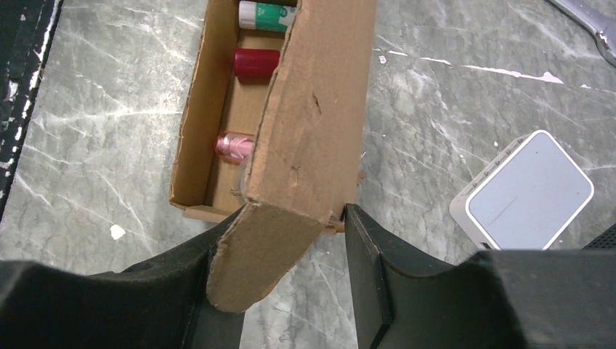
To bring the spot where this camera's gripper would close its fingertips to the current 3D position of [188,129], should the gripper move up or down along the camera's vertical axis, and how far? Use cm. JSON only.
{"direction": "up", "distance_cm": 4.5}

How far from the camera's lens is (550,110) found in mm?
285

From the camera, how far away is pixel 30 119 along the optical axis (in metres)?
0.220

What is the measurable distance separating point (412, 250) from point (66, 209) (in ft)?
0.767

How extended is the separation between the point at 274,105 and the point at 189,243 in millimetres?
52

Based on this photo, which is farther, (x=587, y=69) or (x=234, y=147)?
(x=587, y=69)

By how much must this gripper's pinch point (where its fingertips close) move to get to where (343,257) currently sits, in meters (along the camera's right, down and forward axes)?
(0.028, 0.044, 0.086)

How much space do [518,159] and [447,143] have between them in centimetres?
5.3

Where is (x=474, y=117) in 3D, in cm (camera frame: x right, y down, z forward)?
(14.0, -4.8, 27.2)

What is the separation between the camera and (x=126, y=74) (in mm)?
236

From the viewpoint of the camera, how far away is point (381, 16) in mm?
276

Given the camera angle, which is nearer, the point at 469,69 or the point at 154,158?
the point at 154,158

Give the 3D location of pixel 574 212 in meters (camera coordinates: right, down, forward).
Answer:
(0.205, 0.031, 0.246)

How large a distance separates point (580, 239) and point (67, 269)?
398 mm

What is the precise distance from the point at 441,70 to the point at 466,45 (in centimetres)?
3.8

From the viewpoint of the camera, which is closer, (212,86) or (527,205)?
(212,86)

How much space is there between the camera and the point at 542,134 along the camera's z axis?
0.253 m

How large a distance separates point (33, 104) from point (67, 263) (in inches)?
4.56

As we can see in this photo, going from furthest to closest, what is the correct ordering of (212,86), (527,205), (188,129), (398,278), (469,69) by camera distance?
(469,69), (527,205), (212,86), (188,129), (398,278)

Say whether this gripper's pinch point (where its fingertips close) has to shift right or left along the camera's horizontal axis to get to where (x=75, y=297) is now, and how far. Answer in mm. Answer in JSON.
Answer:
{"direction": "left", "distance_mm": 25}

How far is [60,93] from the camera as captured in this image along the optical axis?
0.743ft

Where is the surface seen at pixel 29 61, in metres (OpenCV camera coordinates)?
(-0.206, -0.081, 0.226)

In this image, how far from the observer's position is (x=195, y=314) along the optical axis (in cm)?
7.3

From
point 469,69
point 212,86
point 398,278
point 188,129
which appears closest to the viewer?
point 398,278

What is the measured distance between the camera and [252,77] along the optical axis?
24.4cm

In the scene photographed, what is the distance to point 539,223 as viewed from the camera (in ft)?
0.785

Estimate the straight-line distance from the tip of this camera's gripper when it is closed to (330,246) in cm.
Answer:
9.5
